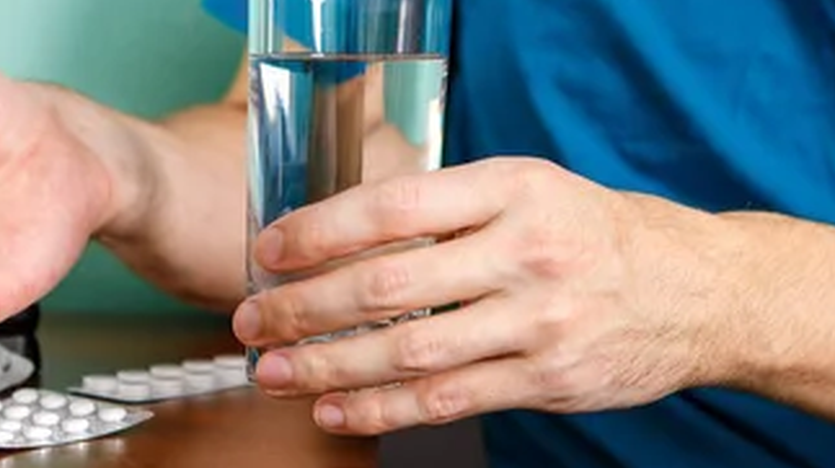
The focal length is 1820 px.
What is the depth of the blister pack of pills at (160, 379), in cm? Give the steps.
Opposite edges: (70, 391), (246, 364)
Physical size ≈ 9.8 cm
Apparent size = √((246 - 70)² + (391 - 364)²) = 178 px
Depth = focal length × physical size / apparent size = 1820 × 9.8 / 178 = 100.2 cm
